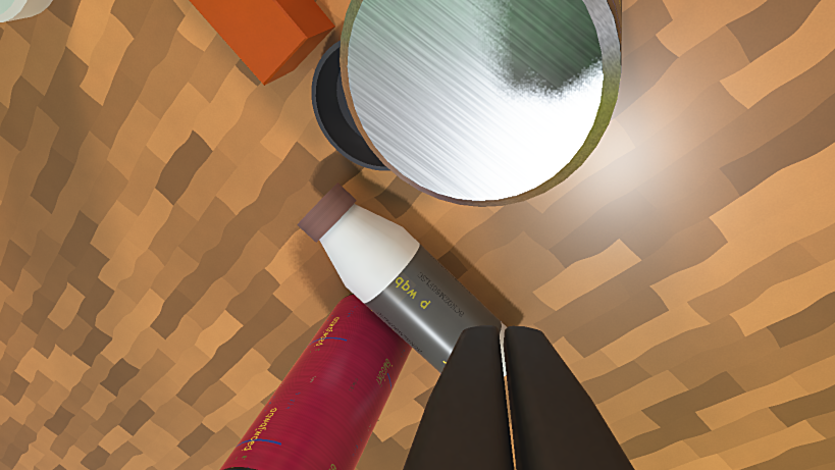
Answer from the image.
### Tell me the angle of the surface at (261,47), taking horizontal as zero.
0°

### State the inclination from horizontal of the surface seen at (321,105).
75°

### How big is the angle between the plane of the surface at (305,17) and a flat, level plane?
90°

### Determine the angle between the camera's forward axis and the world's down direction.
35°

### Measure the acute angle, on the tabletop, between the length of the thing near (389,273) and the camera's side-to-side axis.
42°

